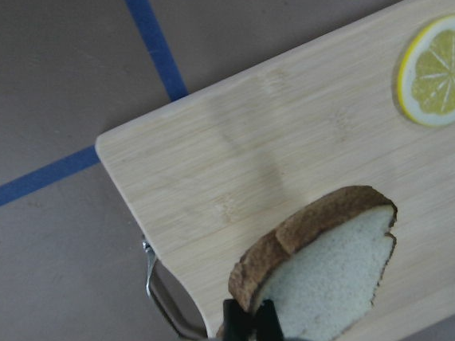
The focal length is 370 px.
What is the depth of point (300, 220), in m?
0.146
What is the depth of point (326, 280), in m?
0.156
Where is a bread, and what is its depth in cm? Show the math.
Pixel: (319, 264)
Endpoints: (275, 306), (396, 208)
Size in pixels = sqrt((396 - 275)**2 + (306 - 208)**2) = 156 px
Physical size ~ 6.3 cm
Depth = focal length * physical size / size in pixels = 370 * 6.3 / 156 = 14.9 cm
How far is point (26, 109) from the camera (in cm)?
17.8
